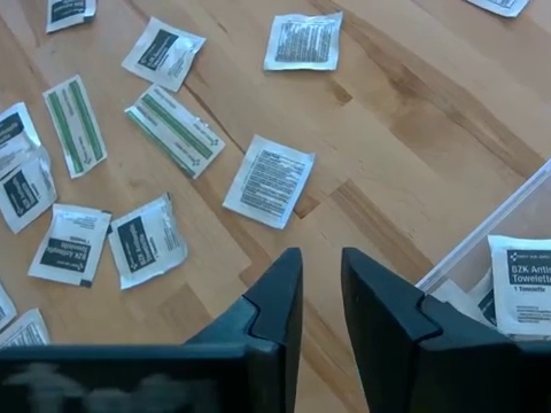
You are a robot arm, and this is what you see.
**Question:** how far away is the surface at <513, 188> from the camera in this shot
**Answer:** 229 millimeters

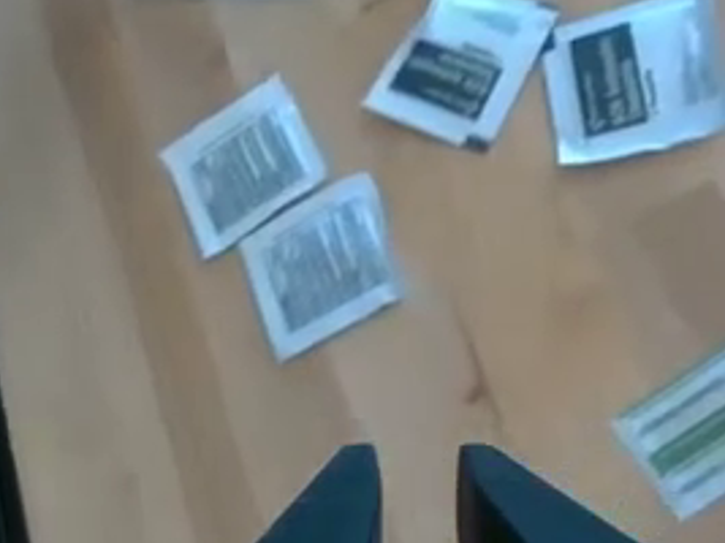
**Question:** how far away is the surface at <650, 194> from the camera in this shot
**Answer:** 276 millimeters

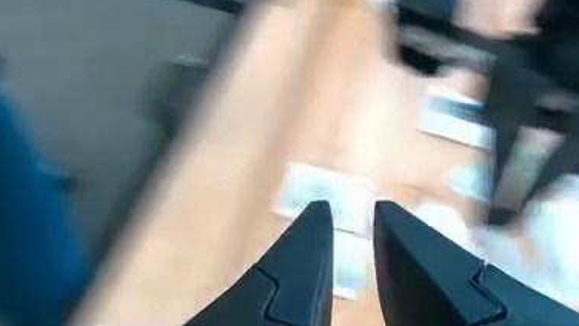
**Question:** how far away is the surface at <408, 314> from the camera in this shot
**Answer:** 84 millimeters

